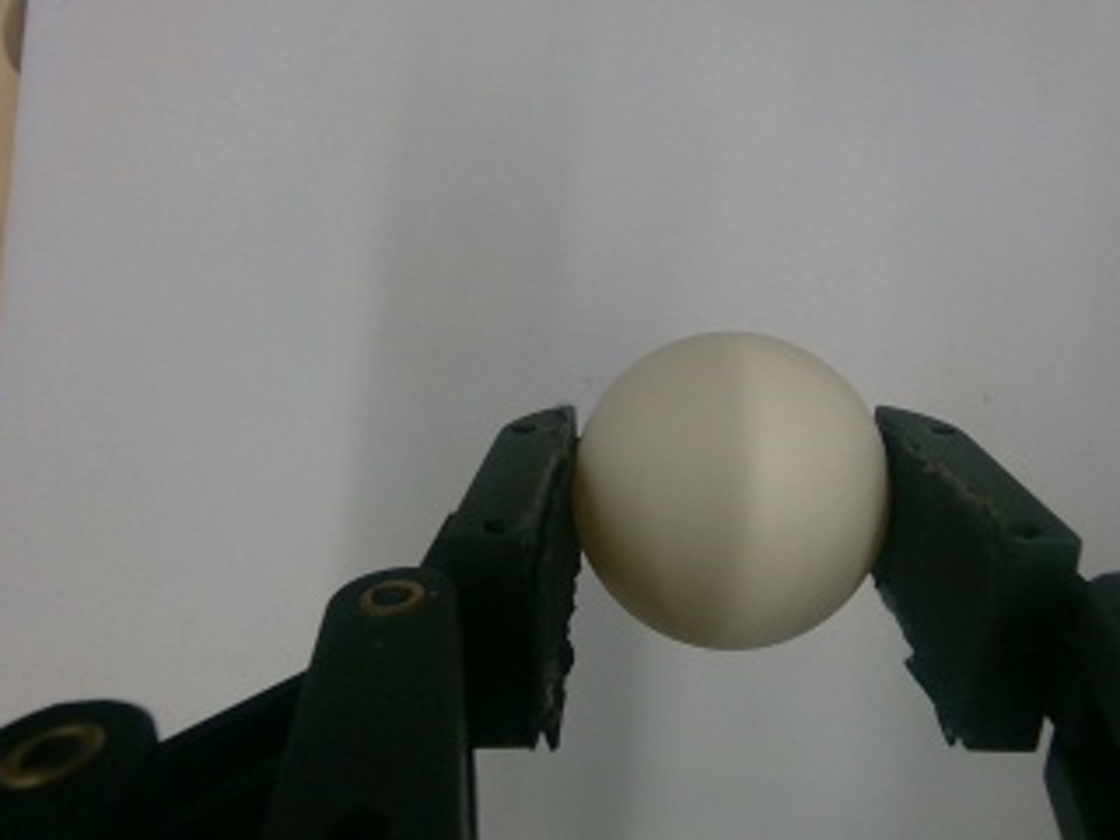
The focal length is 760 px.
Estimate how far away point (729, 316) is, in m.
0.254
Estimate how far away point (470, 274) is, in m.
0.273
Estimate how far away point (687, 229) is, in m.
0.258
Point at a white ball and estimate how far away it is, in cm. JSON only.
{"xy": [733, 488], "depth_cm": 7.5}
